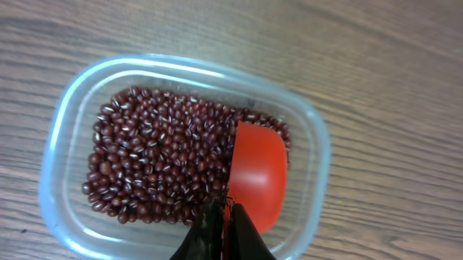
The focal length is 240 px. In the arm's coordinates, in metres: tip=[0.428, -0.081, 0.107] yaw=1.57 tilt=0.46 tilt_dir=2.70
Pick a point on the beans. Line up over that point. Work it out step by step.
Beans: at (153, 159)
Spot straight below the gripper: (208, 176)
Gap right in the picture: about -0.038 m
Gap up in the picture: about 0.014 m
Picture right, in the arm's axes = (cos(yaw), sin(yaw)) = (cos(1.57), sin(1.57)) = (0.001, 1.000)
Picture up, in the arm's axes = (-sin(yaw), cos(yaw)) = (-1.000, 0.001)
Move = gap right * picture right + gap up * picture up = -0.038 * (0.001, 1.000) + 0.014 * (-1.000, 0.001) = (-0.014, -0.038) m
Goal = tip + move = (0.428, -0.081) + (-0.014, -0.038) = (0.414, -0.119) m
Length of the move = sqrt((-0.014)^2 + (-0.038)^2) = 0.040 m
Lined up before moving (within 0.02 m)? 0.040 >= 0.02, so no
